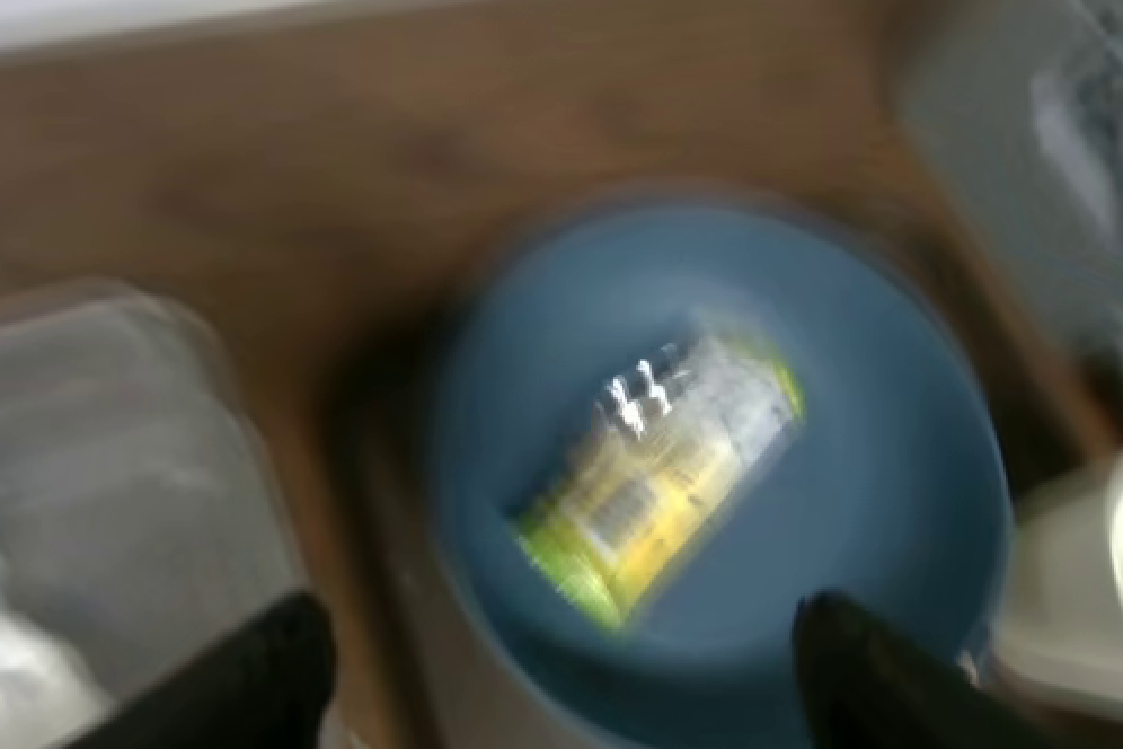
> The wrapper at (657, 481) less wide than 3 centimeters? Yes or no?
no
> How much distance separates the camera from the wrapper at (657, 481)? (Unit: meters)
0.256 meters
